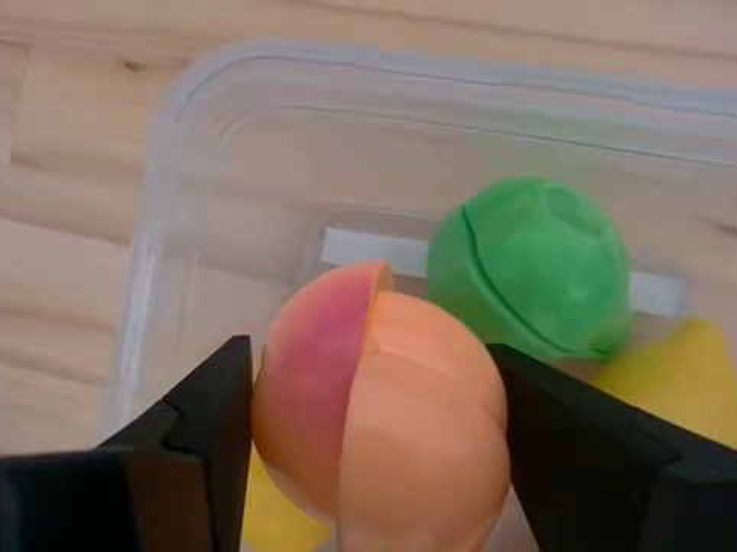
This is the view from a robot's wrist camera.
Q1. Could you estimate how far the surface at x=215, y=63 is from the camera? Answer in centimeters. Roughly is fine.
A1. The depth is 18 cm.

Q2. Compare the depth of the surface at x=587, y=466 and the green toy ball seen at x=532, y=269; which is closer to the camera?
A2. Should be the surface at x=587, y=466.

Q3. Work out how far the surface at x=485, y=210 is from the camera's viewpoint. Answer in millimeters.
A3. Roughly 133 mm.

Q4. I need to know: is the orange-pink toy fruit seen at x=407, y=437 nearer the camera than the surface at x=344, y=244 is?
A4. Yes.

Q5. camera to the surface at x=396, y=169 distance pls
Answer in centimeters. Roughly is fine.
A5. Somewhere near 17 cm.

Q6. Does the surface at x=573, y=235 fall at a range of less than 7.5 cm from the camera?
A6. No.

